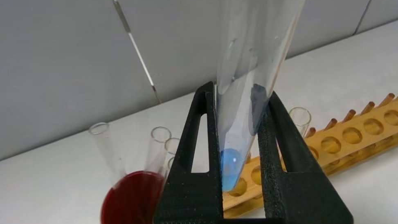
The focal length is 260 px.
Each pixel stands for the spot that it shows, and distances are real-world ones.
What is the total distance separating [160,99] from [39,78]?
0.184 metres

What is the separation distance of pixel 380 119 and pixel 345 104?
0.380ft

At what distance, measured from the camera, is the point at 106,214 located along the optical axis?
290mm

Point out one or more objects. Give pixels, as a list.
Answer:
- tube [248,89]

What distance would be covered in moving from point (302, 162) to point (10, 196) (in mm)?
469

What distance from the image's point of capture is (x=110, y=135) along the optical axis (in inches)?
17.44

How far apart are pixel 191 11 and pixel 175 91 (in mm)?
159

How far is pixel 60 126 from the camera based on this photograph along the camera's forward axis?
1.432 feet

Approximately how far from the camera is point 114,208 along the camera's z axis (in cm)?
30.3

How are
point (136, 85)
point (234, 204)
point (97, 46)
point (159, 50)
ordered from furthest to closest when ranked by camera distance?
point (136, 85) → point (159, 50) → point (97, 46) → point (234, 204)

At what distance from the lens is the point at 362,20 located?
461mm

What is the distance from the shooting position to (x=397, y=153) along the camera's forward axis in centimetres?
36.3

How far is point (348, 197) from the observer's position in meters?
0.343

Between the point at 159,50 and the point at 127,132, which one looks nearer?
the point at 159,50

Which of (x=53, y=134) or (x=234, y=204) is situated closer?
(x=234, y=204)

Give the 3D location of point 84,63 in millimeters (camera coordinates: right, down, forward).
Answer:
(-151, -64, 353)

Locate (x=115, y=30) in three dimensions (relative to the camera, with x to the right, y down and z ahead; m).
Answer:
(-0.103, -0.101, 0.327)

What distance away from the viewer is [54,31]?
11.93 inches
